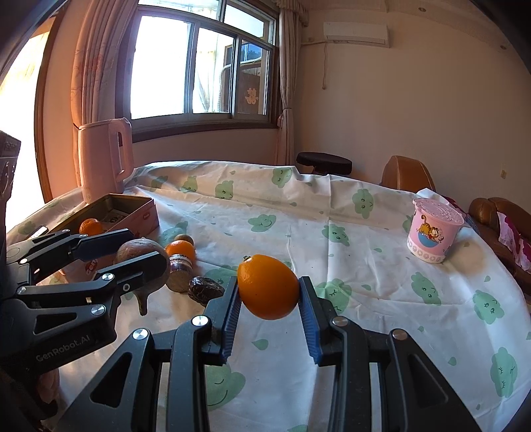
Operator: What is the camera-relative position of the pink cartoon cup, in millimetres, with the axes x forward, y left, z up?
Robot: (233, -256, 7)
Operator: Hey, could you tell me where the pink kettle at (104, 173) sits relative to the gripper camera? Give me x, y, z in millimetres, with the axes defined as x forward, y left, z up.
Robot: (386, 423, 144)
